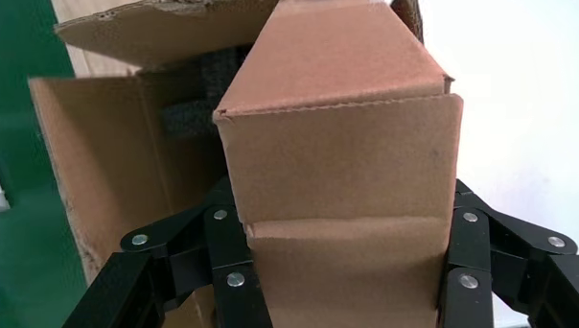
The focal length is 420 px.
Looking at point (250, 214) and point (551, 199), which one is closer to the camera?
point (250, 214)

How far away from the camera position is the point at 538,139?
0.480 metres

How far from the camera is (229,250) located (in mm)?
114

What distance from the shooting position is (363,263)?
0.116 meters

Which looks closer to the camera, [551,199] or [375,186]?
[375,186]

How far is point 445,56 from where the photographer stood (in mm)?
466

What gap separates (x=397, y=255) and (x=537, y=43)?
445mm

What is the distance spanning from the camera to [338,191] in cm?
10.5

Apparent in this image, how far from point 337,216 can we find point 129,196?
1.163 ft

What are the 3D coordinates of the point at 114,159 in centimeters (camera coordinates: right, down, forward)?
(-16.5, -0.4, 40.6)

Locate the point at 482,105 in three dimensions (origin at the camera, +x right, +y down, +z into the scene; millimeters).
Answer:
(228, -70, 477)

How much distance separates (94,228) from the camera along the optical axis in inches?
14.22

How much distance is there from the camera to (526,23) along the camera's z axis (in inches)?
17.36

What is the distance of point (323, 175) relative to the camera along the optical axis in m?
0.103

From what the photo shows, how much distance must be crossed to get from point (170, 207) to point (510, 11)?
0.444 metres

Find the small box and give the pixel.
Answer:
(337, 91)

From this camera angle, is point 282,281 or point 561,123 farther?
point 561,123

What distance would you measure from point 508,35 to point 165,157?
415 mm
